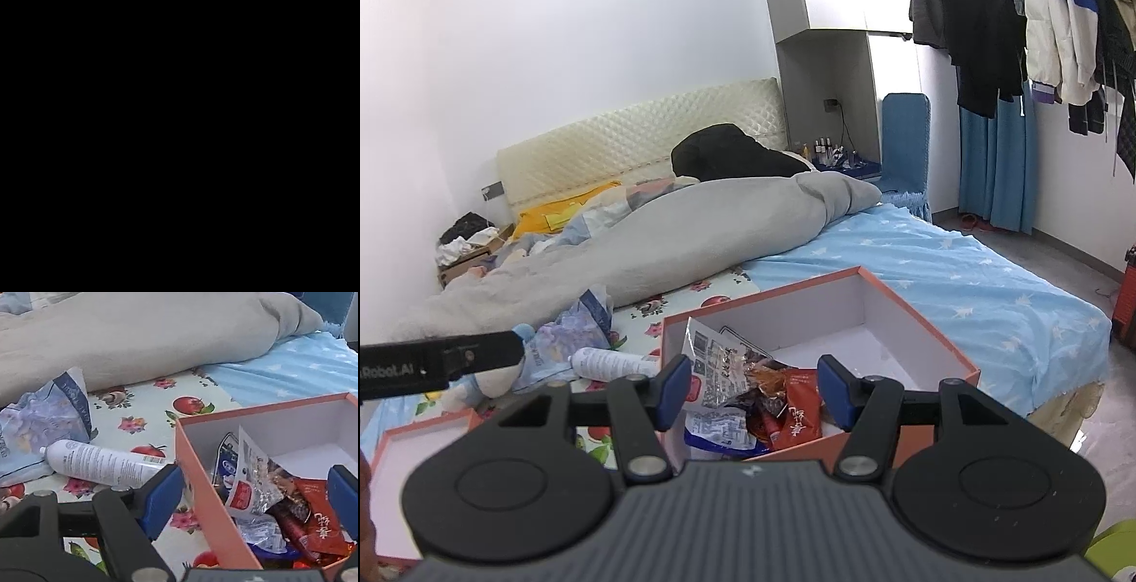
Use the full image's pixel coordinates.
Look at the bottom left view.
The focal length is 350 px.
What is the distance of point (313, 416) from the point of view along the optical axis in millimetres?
608

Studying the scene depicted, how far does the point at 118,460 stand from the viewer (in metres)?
0.540

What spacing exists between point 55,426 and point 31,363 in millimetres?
224

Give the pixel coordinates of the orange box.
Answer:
[205,471]

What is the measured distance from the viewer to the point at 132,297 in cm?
96.2

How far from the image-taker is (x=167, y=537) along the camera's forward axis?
0.492 metres

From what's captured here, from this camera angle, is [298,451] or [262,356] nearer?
[298,451]

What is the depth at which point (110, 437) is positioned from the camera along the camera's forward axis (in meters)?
0.663

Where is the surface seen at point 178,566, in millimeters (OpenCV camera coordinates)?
(-7, 173, 451)

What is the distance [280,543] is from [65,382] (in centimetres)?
44.2

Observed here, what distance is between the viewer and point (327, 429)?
63.6 centimetres

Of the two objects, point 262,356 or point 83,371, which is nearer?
point 83,371

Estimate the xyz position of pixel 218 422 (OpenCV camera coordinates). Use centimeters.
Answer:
(6.1, -2.2, 55.4)

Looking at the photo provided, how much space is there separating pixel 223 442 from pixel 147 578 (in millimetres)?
513

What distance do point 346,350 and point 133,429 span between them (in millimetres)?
803

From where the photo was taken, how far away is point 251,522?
1.418 ft

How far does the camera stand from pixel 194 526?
1.676ft

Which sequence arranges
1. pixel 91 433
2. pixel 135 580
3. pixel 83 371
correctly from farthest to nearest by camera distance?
pixel 83 371, pixel 91 433, pixel 135 580
